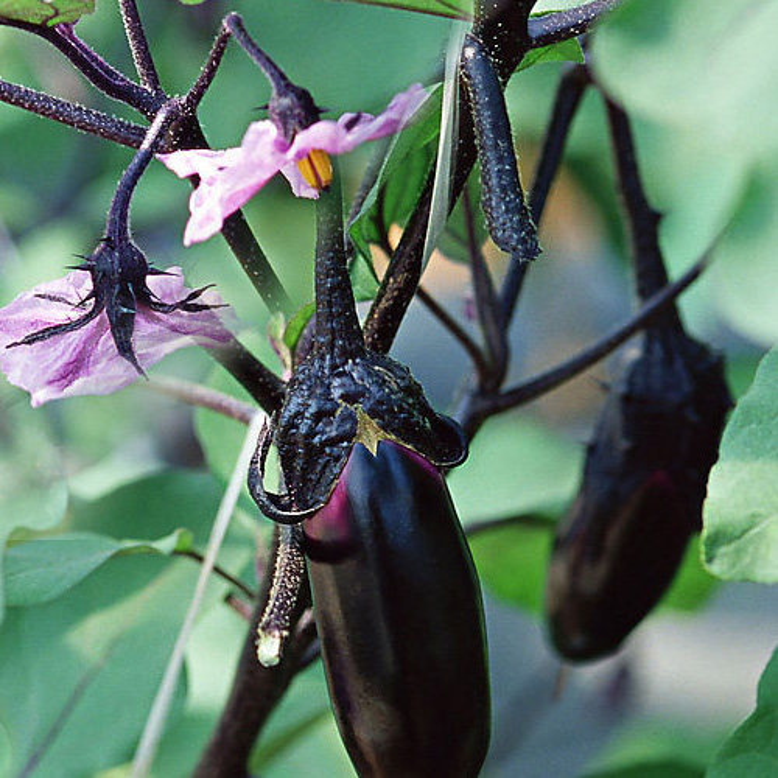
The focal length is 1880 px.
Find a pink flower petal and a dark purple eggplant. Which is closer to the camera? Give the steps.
Pink flower petal: pixel (271, 159), depth ≈ 31.8 cm
Dark purple eggplant: pixel (637, 495), depth ≈ 47.2 cm
Compare the depths: 31.8 < 47.2
Closer: pink flower petal
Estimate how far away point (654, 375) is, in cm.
47.1
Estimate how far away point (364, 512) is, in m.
0.331
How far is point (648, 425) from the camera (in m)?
0.464
